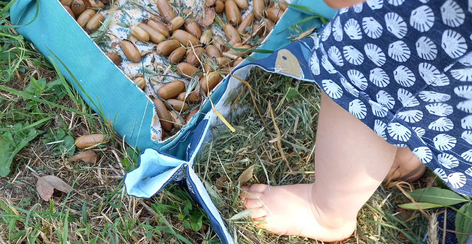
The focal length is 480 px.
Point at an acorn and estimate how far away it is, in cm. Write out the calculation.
Pixel: (91, 140)
Edge pixels: (75, 143), (107, 138)
Span in pixels = √((107 − 75)² + (143 − 138)²) = 32 px
True span ≈ 3.1 cm
Depth = focal length × true span ÷ span in pixels = 480 × 3.1 ÷ 32 = 46.5 cm
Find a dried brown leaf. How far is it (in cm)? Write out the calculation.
Pixel: (50, 186)
Edge pixels: (36, 185), (71, 187)
Span in pixels = √((71 − 36)² + (187 − 185)²) = 35 px
True span ≈ 3.2 cm
Depth = focal length × true span ÷ span in pixels = 480 × 3.2 ÷ 35 = 43.9 cm
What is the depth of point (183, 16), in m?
0.545
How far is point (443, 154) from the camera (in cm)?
33.7
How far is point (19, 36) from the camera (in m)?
0.493
